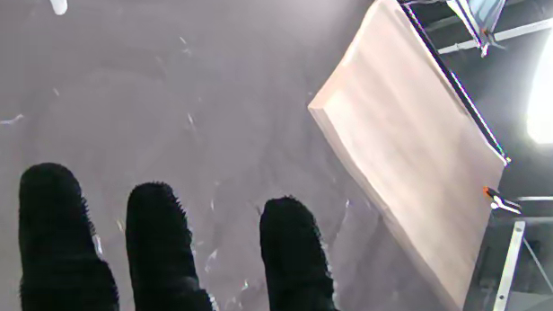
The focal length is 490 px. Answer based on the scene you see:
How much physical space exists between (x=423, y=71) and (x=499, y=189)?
407mm

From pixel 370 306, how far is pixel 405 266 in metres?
0.137

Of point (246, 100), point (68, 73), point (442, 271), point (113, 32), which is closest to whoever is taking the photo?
point (68, 73)

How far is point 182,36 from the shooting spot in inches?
27.02

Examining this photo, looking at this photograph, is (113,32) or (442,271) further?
(442,271)

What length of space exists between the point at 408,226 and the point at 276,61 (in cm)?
43.5

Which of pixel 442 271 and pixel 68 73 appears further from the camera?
pixel 442 271

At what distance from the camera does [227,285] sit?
67.6cm

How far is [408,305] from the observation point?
3.165 ft

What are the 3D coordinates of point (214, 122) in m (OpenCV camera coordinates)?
(-0.092, -0.048, 0.702)

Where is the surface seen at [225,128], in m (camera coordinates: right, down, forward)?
(-0.077, -0.041, 0.718)

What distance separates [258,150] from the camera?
2.480 feet

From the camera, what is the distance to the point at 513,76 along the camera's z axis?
4.406 m

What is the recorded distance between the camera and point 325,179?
2.811 feet

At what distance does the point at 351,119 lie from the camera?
3.097ft

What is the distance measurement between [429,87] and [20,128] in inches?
37.26

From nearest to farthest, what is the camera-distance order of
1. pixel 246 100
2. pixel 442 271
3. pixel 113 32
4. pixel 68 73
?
pixel 68 73, pixel 113 32, pixel 246 100, pixel 442 271

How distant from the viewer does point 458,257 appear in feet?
3.714

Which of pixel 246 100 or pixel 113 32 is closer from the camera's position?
pixel 113 32

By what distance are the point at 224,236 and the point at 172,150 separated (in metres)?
0.142

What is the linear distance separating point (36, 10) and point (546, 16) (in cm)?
509.1

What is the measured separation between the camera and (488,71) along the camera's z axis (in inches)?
183.10

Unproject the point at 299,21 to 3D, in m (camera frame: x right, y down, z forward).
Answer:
(0.038, -0.245, 0.892)
